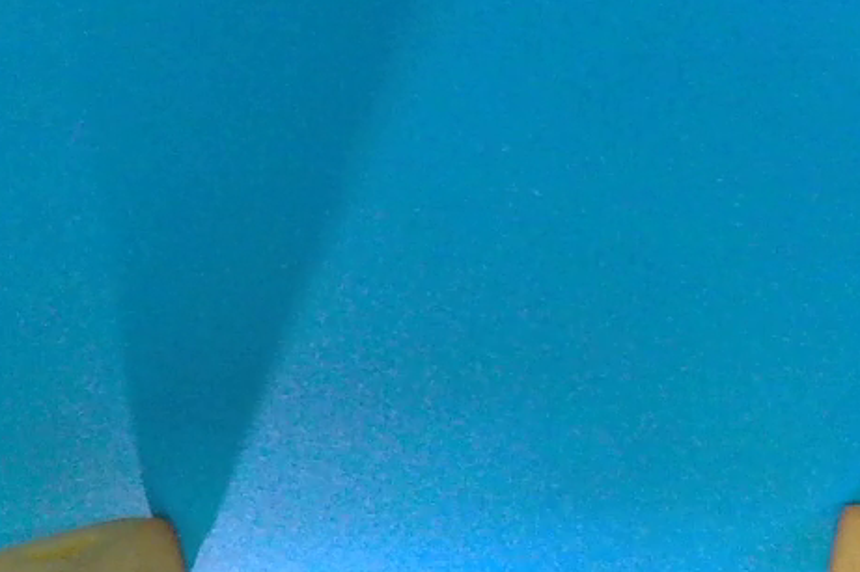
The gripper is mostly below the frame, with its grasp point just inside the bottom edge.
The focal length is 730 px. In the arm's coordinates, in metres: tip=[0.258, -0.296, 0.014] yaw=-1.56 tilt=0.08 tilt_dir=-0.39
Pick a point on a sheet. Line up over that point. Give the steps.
Sheet: pixel (536, 202)
Spot straight below the gripper: (498, 551)
Offset right in the image ≈ 0.004 m
Offset up in the image ≈ 0.047 m
Image right, in the arm's axes = (cos(yaw), sin(yaw)) = (cos(-1.56), sin(-1.56)) = (0.011, -1.000)
Image up, in the arm's axes = (-sin(yaw), cos(yaw)) = (1.000, 0.011)
Move = offset right × image right + offset up × image up = 0.004 × (0.011, -1.000) + 0.047 × (1.000, 0.011) = (0.047, -0.003) m
Goal = tip + move = (0.258, -0.296) + (0.047, -0.003) = (0.305, -0.299) m
Length of the move = √(0.047² + (-0.003)²) = 0.047 m
Lined up before moving (within 0.02 m)? 0.047 ≥ 0.02, so no
